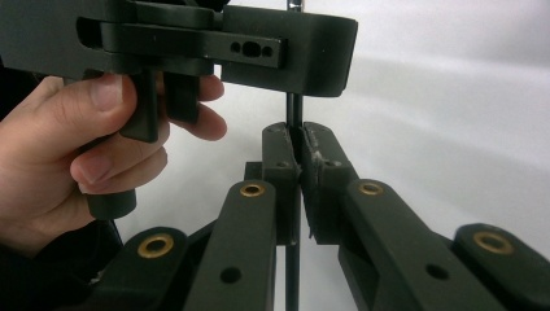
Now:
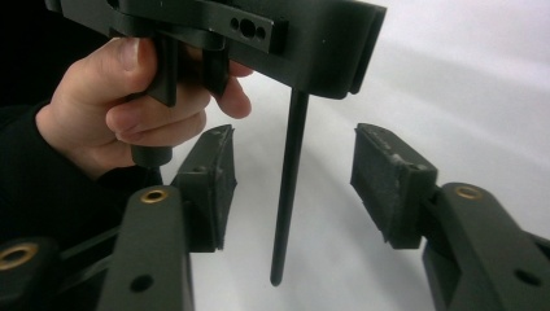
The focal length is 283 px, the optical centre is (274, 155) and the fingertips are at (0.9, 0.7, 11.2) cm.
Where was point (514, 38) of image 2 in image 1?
[435, 39]
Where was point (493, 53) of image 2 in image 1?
[421, 53]
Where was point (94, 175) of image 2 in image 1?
[32, 250]
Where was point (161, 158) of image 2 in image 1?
[124, 207]
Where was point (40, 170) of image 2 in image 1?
out of view
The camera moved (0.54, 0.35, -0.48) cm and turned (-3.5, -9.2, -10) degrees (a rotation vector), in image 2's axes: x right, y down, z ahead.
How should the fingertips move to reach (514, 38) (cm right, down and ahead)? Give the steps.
In image 1: (435, 39)
Lens distortion: small
Corrected for the turn = (435, 39) rotated by (3.5, 9.2, 10) degrees = (530, 41)
Shift in x = 530 - 514 = 16 px
Pixels from centre = 530 - 274 = 256 px
Depth = (focal length · move right - pixels from centre · move ahead) / shift = (283 · 0.54 - 256 · (-0.48)) / 16 = (152.82 - (-122.88)) / 16 = 275.7 / 16 = 17.2 cm
Right of the camera = (x - centre x) · depth / focal length = (514 - 274) · 17.2 / 283 = 14.6 cm
Down from the camera = (y - centre y) · depth / focal length = (38 - 155) · 17.2 / 283 = -7.1 cm
From the fingertips = (right, down, depth) - fingertips = (14.6, -7.1, 17.2) - (0.9, 0.7, 11.2) = (13.7, -7.8, 6.0) cm
Would closing now pinch that exact spot? no
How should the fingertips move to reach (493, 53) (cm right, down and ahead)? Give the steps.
In image 1: (421, 53)
Lens distortion: small
Corrected for the turn = (421, 53) rotated by (3.5, 9.2, 10) degrees = (509, 56)
Shift in x = 509 - 493 = 16 px
Pixels from centre = 509 - 274 = 235 px
Depth = (focal length · move right - pixels from centre · move ahead) / shift = (283 · 0.54 - 235 · (-0.48)) / 16 = (152.82 - (-112.8)) / 16 = 265.62 / 16 = 16.6 cm
Right of the camera ≈ 13.0 cm
Down from the camera ≈ -6.0 cm
From the fingertips = (right, down, depth) - fingertips = (13.0, -6.0, 16.6) - (0.9, 0.7, 11.2) = (12.1, -6.7, 5.4) cm
Would closing now pinch that exact spot? no
